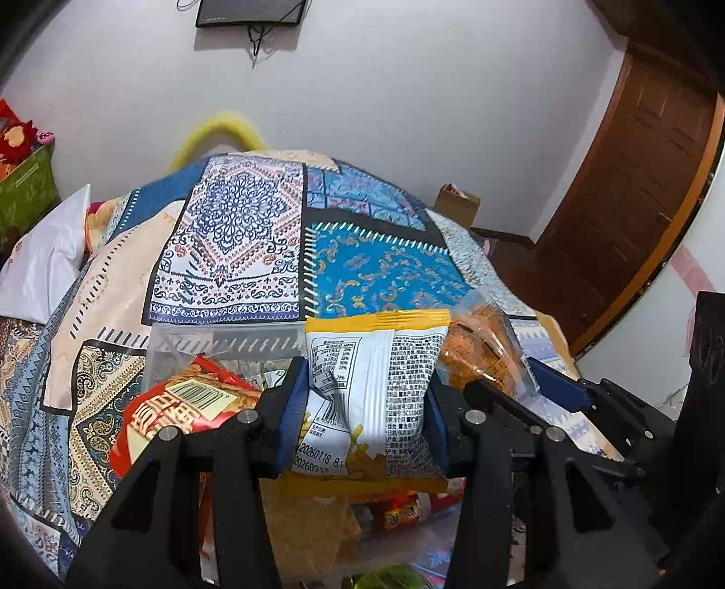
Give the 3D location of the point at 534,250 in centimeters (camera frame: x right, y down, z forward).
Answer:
(133.8, -33.2, 186.5)

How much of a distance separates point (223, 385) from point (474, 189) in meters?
1.655

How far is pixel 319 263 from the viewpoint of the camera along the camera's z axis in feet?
0.994

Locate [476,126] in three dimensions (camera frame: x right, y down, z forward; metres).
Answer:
(0.579, -0.847, 1.147)

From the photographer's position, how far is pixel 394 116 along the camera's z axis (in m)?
1.054

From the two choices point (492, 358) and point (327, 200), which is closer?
point (492, 358)

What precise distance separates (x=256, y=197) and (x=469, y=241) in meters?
0.369

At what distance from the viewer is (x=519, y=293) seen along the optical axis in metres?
1.501

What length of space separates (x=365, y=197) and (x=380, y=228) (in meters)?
0.064

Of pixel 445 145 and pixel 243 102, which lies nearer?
pixel 243 102

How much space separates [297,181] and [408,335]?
33.8cm

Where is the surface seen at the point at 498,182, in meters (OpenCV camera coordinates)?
(0.817, -0.668, 1.450)

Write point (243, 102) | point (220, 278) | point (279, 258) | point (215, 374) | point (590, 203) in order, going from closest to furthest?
point (215, 374)
point (220, 278)
point (279, 258)
point (243, 102)
point (590, 203)

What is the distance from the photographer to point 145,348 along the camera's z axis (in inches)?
8.04

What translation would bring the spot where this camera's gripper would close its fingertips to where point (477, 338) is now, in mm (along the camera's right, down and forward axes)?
(63, -10, 11)

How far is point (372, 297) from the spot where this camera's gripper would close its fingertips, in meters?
0.160

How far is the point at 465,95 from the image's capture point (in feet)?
3.311

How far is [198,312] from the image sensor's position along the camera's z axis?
0.806ft

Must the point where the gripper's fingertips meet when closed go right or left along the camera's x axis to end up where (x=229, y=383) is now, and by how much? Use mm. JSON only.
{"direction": "left", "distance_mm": 63}

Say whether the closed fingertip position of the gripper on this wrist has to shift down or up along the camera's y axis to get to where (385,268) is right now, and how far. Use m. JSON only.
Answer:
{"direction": "up", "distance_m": 0.063}

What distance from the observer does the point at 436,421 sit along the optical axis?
0.077 meters

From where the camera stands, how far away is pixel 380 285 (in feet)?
0.996

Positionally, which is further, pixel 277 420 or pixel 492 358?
pixel 492 358

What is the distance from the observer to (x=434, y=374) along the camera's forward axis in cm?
9.9

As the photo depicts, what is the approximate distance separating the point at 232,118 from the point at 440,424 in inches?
48.26

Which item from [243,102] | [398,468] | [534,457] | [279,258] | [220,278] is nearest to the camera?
[534,457]

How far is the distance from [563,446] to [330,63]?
4.022 feet
